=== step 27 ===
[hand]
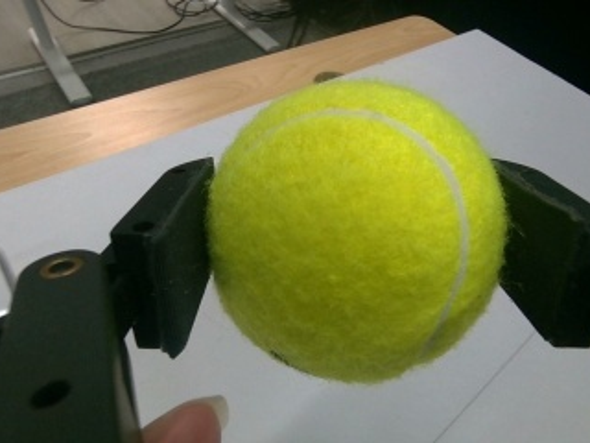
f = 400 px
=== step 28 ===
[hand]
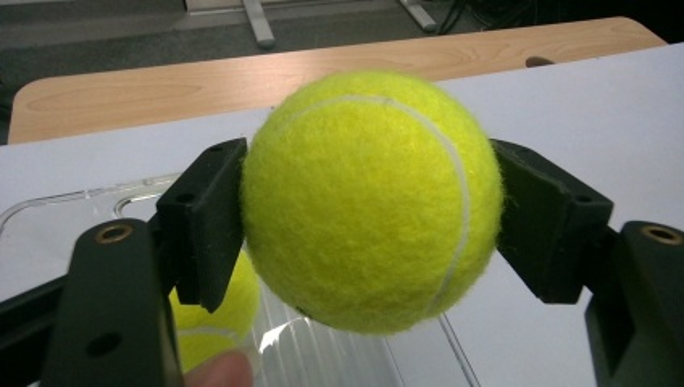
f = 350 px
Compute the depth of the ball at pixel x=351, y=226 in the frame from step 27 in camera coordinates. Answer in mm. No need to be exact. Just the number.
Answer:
74
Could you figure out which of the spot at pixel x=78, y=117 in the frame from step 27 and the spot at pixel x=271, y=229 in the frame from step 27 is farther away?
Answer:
spot at pixel x=78, y=117 in the frame from step 27
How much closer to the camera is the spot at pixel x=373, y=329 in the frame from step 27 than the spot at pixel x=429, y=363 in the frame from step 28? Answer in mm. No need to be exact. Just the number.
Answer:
122
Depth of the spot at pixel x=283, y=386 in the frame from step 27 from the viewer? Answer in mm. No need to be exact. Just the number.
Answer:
224
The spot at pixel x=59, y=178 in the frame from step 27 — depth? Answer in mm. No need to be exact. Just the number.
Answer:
311
